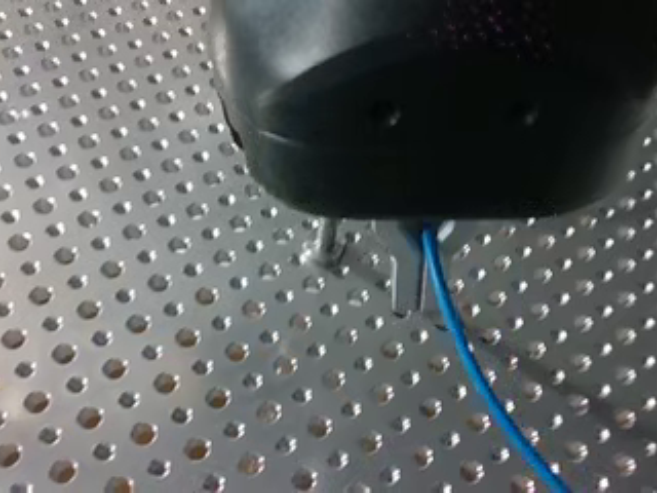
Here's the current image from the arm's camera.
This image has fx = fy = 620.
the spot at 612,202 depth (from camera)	315 mm
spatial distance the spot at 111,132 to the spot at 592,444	256 mm
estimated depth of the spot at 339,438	236 mm
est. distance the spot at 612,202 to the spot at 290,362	188 mm
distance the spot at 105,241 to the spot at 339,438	130 mm
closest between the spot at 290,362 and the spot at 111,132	the spot at 290,362
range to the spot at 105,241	275 mm
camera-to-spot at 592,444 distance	243 mm
